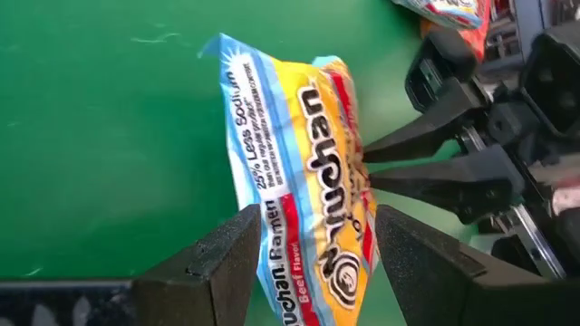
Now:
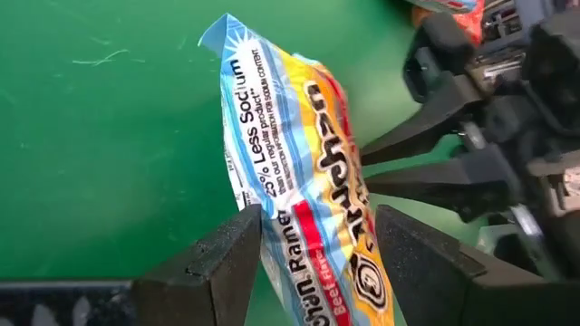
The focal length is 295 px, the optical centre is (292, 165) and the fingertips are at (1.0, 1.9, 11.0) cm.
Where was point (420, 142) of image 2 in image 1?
[424, 145]
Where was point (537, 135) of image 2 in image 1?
[535, 139]
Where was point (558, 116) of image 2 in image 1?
[554, 122]
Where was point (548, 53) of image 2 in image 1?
[549, 62]
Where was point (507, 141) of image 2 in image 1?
[508, 144]
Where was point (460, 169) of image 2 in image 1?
[465, 167]
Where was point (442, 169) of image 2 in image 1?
[448, 167]
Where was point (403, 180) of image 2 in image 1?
[408, 176]
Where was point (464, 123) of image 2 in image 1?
[466, 128]
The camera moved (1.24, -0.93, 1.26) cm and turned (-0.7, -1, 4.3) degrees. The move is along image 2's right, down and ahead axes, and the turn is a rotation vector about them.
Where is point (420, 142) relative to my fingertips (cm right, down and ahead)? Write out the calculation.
In image 1: (424, 145)
Lens distortion: small
Without the rotation = (424, 145) rotated by (0.7, 1, -4.3) degrees = (428, 131)
Disparity in y = 131 − 142 = -11 px
Pixels from centre = 131 − 165 = -34 px
Depth = (focal length × move down − pixels from centre × move ahead) ÷ disparity = (295 × (-0.93) − (-34) × 1.26) ÷ (-11) = (-274.35 − (-42.84)) ÷ (-11) = -231.51 ÷ (-11) = 21.0 cm
Right of the camera = (x − centre x) × depth ÷ focal length = (420 − 292) × 21.0 ÷ 295 = 9.1 cm
Down from the camera = (y − centre y) × depth ÷ focal length = (142 − 165) × 21.0 ÷ 295 = -1.6 cm
From the fingertips = (right, down, depth) − fingertips = (9.1, -1.6, 21.0) − (1.0, 1.9, 11.0) = (8.1, -3.5, 10.0) cm
Between the fingers? no
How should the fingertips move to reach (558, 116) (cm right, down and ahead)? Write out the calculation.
In image 1: (554, 122)
Lens distortion: small, but the parallax is too slight for a reliable depth
Depth by eye ≈ 13.8 cm
Right of the camera ≈ 12.6 cm
Down from the camera ≈ -2.4 cm
From the fingertips = (right, down, depth) − fingertips = (12.6, -2.4, 13.8) − (1.0, 1.9, 11.0) = (11.6, -4.3, 2.8) cm
Between the fingers? no
